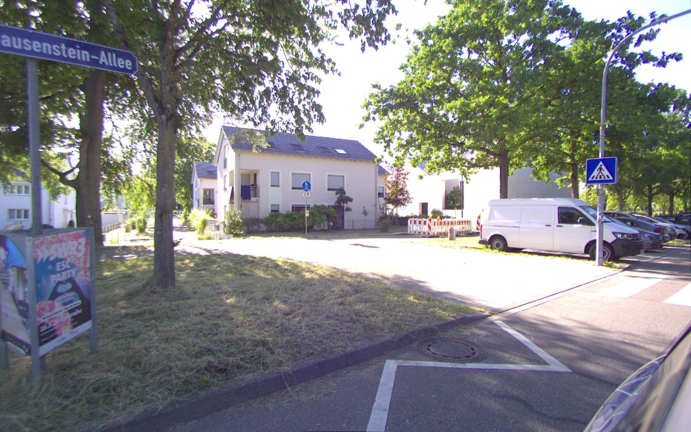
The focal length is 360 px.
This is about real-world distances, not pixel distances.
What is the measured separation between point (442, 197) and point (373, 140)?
1403 inches

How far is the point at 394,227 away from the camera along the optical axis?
34.5 meters

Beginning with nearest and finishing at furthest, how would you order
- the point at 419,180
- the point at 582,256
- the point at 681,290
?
1. the point at 681,290
2. the point at 582,256
3. the point at 419,180

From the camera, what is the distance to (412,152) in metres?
23.0

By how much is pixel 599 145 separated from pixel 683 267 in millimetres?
19551

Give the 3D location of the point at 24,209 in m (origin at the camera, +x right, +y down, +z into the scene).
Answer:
(-34.84, -0.25, 39.35)

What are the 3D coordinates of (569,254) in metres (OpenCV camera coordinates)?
(8.35, 1.50, 13.03)

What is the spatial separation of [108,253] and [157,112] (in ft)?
28.8

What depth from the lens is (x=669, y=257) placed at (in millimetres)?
12370

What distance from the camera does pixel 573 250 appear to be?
39.9 ft

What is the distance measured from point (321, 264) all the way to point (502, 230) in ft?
26.5

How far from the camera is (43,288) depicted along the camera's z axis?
233 inches

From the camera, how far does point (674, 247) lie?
16262mm

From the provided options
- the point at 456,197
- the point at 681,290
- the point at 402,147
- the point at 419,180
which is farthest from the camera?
the point at 419,180

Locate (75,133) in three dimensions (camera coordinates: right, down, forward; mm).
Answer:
(-9856, -2799, 13287)

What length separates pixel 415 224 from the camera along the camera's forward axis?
24831 millimetres

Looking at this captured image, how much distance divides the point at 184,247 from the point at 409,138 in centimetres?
1188

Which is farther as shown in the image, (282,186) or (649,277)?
(282,186)

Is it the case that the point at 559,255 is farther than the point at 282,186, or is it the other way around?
the point at 282,186

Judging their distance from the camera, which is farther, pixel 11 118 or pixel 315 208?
pixel 315 208

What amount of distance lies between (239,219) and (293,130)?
21.8 metres

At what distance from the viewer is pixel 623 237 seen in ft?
36.2

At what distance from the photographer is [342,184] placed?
117 feet
